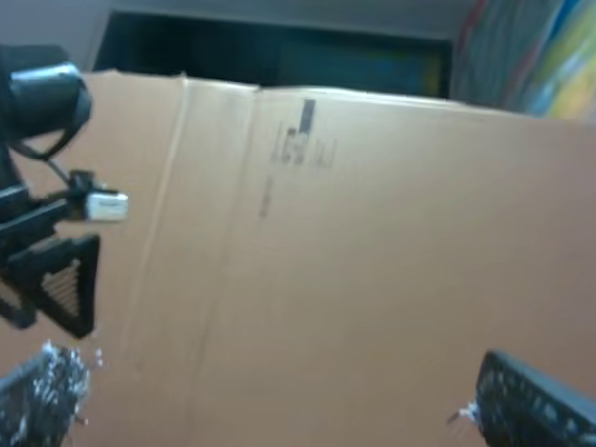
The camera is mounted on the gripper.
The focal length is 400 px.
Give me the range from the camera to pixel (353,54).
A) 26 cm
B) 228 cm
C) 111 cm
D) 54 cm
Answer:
B
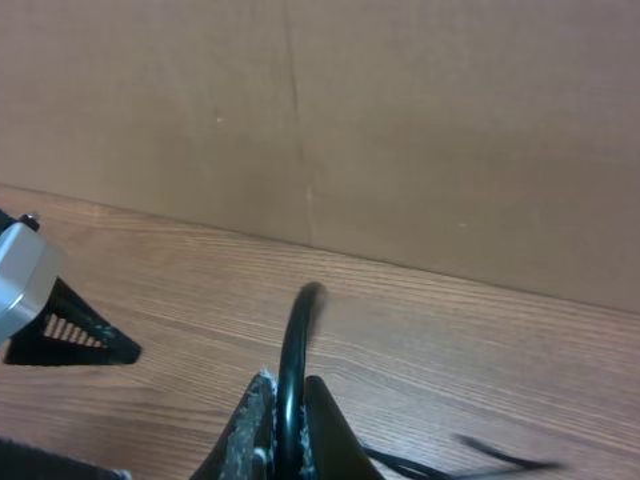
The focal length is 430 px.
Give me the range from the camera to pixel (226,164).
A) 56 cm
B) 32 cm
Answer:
A
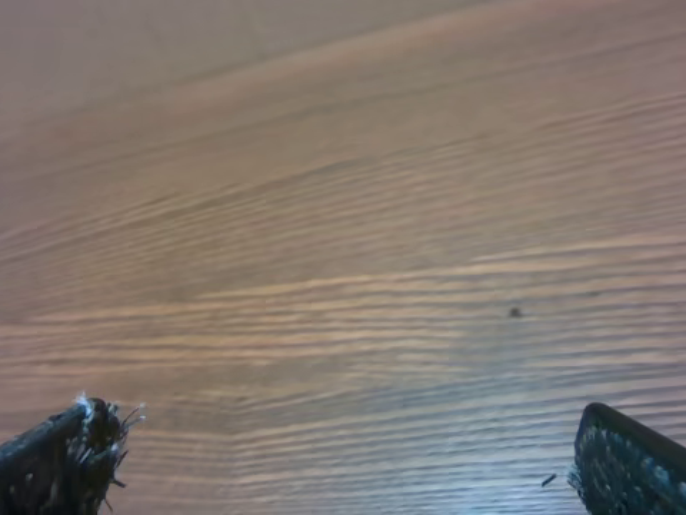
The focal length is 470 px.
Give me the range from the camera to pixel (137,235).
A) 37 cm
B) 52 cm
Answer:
A
